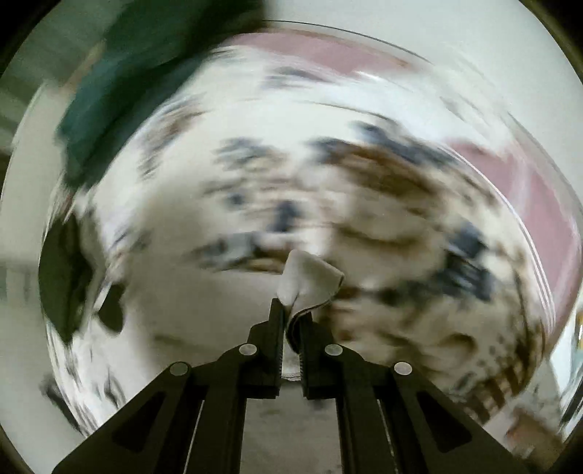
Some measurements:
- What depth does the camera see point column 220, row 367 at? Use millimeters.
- 62 mm
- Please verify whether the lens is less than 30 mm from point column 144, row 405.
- No
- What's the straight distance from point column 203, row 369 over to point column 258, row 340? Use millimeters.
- 23 mm
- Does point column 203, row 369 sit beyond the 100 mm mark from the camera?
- No
